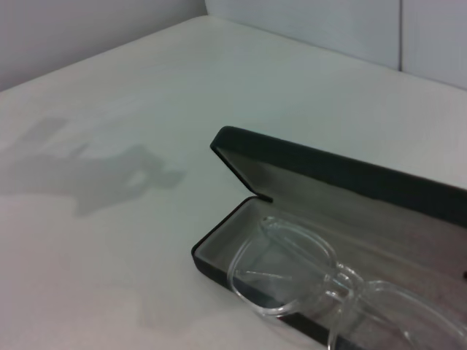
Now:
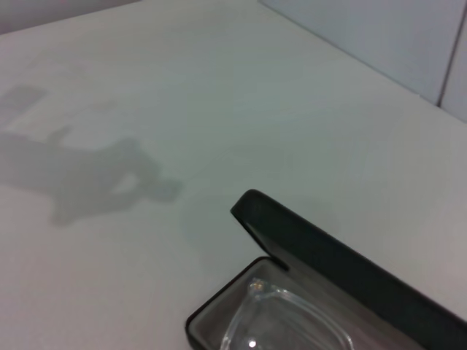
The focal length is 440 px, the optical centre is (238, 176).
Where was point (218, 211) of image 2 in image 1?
[215, 178]
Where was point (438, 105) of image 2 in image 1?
[400, 69]
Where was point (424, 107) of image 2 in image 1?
[388, 74]
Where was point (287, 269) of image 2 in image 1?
[271, 201]
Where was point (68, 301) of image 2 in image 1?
[97, 259]
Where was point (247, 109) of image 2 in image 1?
[235, 104]
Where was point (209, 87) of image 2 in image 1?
[201, 94]
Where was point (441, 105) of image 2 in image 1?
[402, 69]
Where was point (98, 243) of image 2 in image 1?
[118, 217]
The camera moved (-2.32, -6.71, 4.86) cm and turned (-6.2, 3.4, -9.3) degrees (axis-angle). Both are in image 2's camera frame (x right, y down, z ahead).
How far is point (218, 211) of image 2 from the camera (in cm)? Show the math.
Match in image 1: (215, 178)
Lens distortion: small
Without the rotation = (215, 178) rotated by (6.2, -3.4, 9.3) degrees = (192, 124)
Parallax in y = 124 − 211 = -87 px
Pixels from centre = 124 − 176 = -52 px
Depth = (focal length × move down − pixels from centre × move ahead) ÷ parallax = (440 × (-6.71) − (-52) × 4.86) ÷ (-87) = (-2952.4 − (-252.72)) ÷ (-87) = -2699.68 ÷ (-87) = 31.0 cm
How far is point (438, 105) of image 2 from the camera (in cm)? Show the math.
Match in image 1: (400, 69)
Lens distortion: small
Without the rotation = (400, 69) rotated by (6.2, -3.4, 9.3) degrees = (394, 46)
Parallax in y = 46 − 105 = -59 px
Pixels from centre = 46 − 176 = -130 px
Depth = (focal length × move down − pixels from centre × move ahead) ÷ parallax = (440 × (-6.71) − (-130) × 4.86) ÷ (-59) = (-2952.4 − (-631.8)) ÷ (-59) = -2320.6 ÷ (-59) = 39.3 cm
